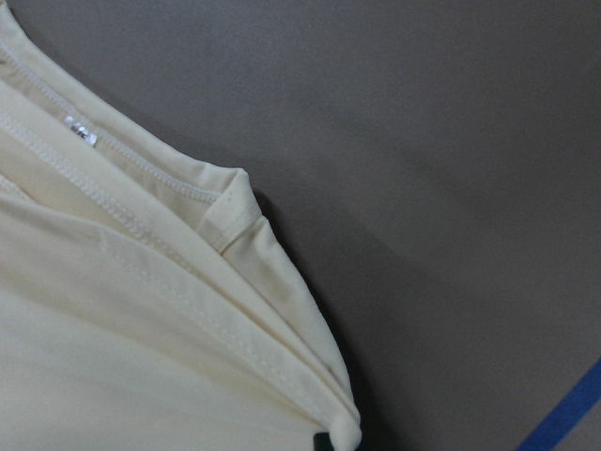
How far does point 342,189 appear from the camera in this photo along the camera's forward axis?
189 millimetres

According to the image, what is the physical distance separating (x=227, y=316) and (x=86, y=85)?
13.1 cm

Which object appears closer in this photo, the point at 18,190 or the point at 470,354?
the point at 470,354

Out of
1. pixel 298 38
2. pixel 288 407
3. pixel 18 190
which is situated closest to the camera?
pixel 288 407

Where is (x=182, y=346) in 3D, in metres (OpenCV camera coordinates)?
(-0.052, 0.053, 0.190)

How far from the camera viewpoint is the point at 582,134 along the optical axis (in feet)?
0.568

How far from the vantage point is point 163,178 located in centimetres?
20.3

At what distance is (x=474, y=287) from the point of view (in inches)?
7.10

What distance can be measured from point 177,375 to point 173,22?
0.528ft

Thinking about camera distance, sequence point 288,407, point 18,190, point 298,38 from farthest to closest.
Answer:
point 18,190 > point 298,38 > point 288,407

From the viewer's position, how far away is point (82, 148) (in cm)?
21.1

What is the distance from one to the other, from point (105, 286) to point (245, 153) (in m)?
0.089

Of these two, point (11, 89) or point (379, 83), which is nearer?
point (379, 83)

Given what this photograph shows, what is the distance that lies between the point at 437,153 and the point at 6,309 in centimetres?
21.4

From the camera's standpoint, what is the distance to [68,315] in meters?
0.204

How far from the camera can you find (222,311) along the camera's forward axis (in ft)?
0.612

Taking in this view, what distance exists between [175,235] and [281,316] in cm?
6.1

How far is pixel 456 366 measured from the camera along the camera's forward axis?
0.597 ft

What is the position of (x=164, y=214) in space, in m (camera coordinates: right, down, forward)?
(-0.063, -0.004, 0.200)

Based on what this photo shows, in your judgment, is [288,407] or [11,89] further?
[11,89]

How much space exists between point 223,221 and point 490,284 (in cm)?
11.8

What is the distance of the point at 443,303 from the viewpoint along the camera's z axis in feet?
0.598

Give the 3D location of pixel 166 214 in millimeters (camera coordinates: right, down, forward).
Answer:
(-62, -4, 200)
